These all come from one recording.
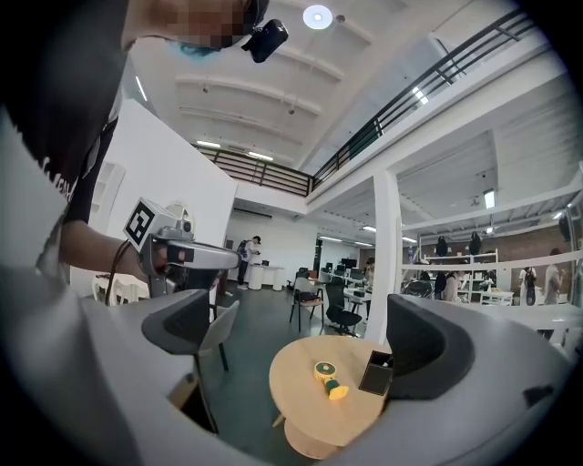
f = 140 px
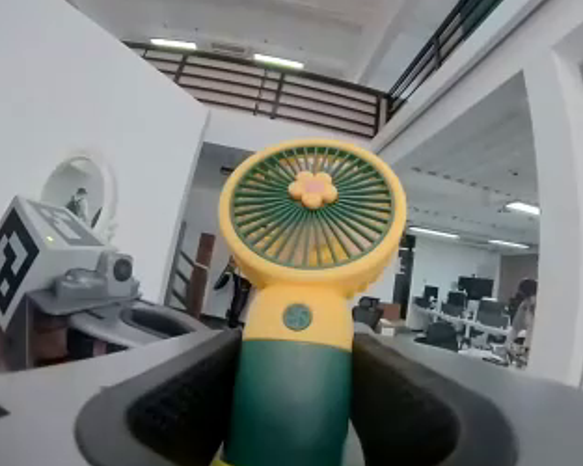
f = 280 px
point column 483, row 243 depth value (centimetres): 535
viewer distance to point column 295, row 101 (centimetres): 358
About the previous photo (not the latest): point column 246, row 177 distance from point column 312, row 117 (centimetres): 367
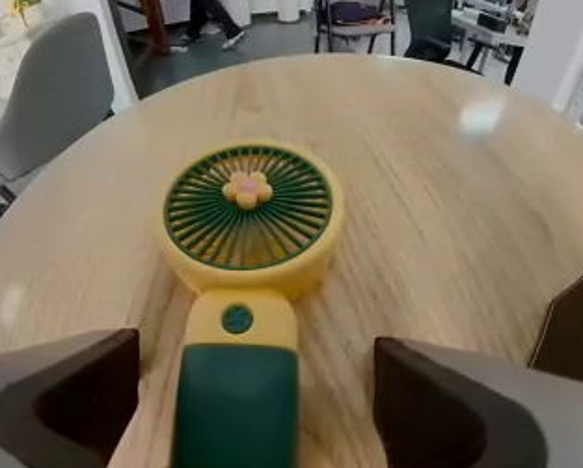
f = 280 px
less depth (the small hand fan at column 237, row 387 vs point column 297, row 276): small hand fan at column 237, row 387
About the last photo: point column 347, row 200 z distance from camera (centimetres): 17
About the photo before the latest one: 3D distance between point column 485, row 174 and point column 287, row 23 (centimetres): 540
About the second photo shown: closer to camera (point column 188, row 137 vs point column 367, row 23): point column 188, row 137
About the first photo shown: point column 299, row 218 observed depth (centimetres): 505
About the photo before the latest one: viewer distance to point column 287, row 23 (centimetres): 548
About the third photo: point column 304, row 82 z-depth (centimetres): 27
